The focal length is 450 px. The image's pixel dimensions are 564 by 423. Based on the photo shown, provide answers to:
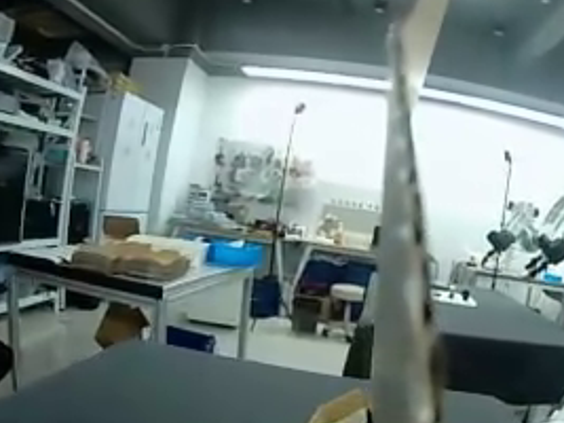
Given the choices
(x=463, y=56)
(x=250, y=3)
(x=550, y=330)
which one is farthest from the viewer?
(x=250, y=3)

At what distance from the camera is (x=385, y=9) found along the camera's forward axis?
168.51 inches

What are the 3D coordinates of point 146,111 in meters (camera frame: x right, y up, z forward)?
(-1.347, 0.984, 4.148)

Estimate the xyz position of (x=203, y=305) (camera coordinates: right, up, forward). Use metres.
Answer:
(-0.703, -0.803, 3.808)

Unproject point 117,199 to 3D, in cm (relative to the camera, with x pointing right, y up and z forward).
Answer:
(-152.0, 13.2, 388.5)

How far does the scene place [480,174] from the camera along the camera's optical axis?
455.3 centimetres

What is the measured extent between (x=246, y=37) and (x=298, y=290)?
9.063 feet

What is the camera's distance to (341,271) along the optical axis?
4224 mm

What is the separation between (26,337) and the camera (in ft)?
8.404

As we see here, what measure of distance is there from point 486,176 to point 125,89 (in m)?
3.834

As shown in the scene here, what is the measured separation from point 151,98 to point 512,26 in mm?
3858

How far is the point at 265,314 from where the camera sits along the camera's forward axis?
4080 mm

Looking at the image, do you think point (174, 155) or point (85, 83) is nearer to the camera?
point (85, 83)

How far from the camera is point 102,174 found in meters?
3.703

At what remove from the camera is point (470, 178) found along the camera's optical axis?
179.86 inches

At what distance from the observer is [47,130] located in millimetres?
2955

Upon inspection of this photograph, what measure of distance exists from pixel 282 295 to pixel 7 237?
2.571 m

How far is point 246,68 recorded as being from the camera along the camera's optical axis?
4836 mm

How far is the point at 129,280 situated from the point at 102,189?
2.622 m

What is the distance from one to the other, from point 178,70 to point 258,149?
1280 millimetres

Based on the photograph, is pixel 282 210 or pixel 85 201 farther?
pixel 282 210

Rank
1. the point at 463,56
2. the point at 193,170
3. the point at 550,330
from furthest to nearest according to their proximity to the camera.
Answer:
the point at 193,170
the point at 463,56
the point at 550,330
